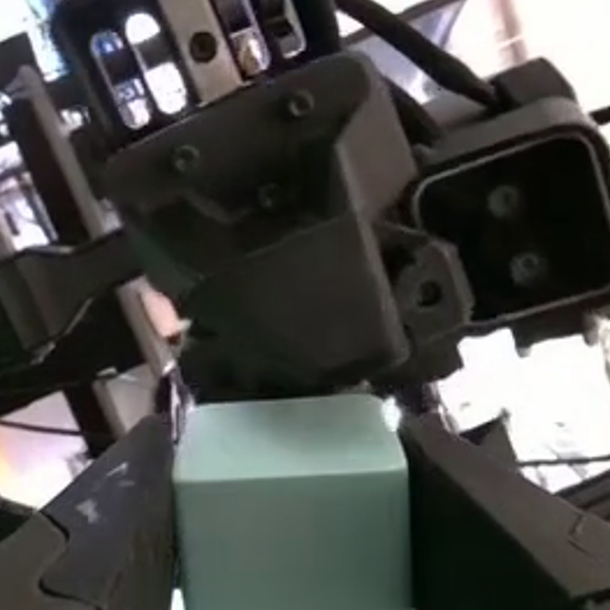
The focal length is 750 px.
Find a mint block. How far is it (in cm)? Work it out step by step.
Pixel: (286, 541)
Opposite edges: (179, 551), (408, 539)
Apparent span = sqrt((408 - 179)^2 + (551 - 539)^2) = 229 px
Physical span ≈ 2.8 cm
Depth = focal length * physical span / apparent span = 750 * 2.8 / 229 = 9.2 cm
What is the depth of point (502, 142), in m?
0.188
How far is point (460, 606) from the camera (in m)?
0.077
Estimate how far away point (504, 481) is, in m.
0.081
